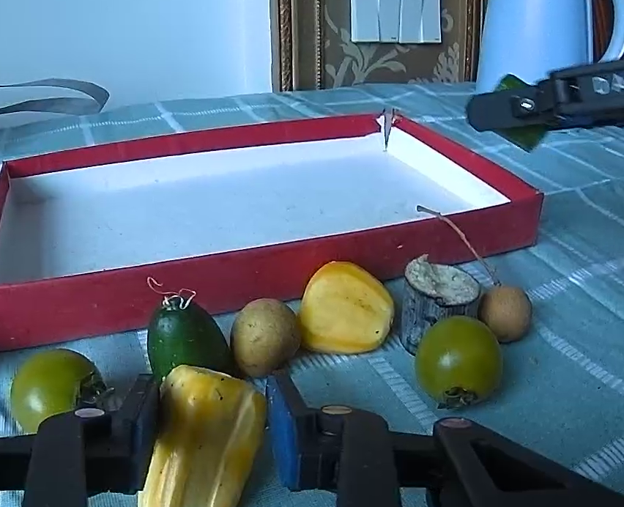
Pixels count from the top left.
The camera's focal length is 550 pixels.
Q: I want to know how far the point at (535, 267) is from the camera. I need it in cm. Roughly is fine. Reply in plain English.
A: Roughly 31 cm.
Q: Say which is more distant from the camera: the point at (598, 289) or the point at (554, 6). Reply in plain English.
A: The point at (554, 6) lies farther out.
Q: Range to the point at (481, 384) (cm)? Roughly is fine. Reply in plain English.
A: The camera is 20 cm from the point at (481, 384).
Q: Estimate depth: the point at (570, 368). I need it in cm. Roughly is fine. Reply in plain English.
A: About 23 cm.
Q: How distant is the point at (570, 368) from the point at (580, 280) (cm)? Roughly is fine. Reply in plain English.
A: ~9 cm
